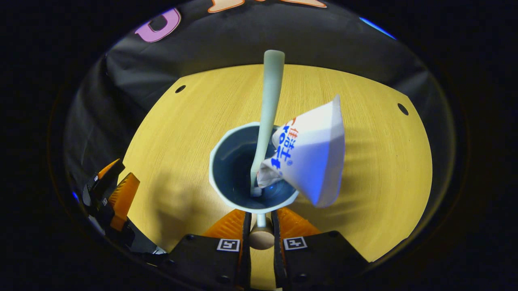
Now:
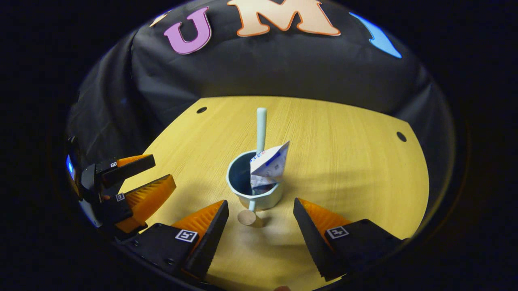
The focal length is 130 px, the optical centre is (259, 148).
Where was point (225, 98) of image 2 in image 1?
[203, 73]
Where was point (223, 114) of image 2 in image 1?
[201, 89]
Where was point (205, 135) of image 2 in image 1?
[183, 114]
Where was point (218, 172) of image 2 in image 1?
[198, 155]
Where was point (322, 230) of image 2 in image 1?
on the gripper
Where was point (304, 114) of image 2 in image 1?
[294, 81]
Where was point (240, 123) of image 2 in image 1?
[221, 95]
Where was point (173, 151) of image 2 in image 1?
[153, 138]
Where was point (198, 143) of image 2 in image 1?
[177, 124]
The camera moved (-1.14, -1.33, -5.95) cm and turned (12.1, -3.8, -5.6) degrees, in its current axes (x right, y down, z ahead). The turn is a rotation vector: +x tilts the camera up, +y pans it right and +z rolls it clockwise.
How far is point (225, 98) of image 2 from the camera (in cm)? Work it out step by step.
Same point in image 1: (203, 73)
Lens distortion: too large to triangulate
Estimated depth ≈ 57.9 cm
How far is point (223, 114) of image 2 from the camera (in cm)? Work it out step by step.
Same point in image 1: (201, 89)
Lens distortion: too large to triangulate
Estimated depth ≈ 53.4 cm
